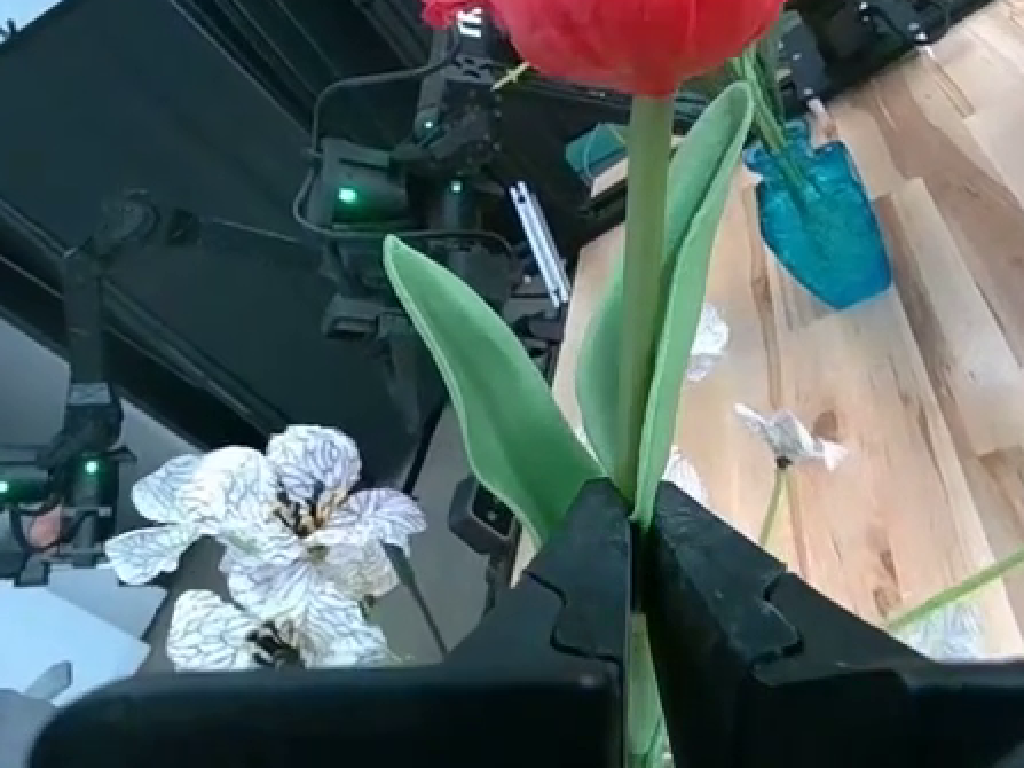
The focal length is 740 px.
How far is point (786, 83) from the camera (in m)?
0.769
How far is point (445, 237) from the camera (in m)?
0.562
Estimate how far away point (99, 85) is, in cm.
207.3
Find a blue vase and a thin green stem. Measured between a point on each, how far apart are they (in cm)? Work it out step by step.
Blue vase: pixel (825, 241), depth ≈ 48.7 cm
Thin green stem: pixel (647, 136), depth ≈ 9.6 cm
Difference in the image plane ≈ 16.5 cm
Depth difference = 48.7 - 9.6 = 39.1 cm
Total distance = √(difference in the image plane² + depth difference²) = √(16.5² + 39.1²) = 42.4 cm
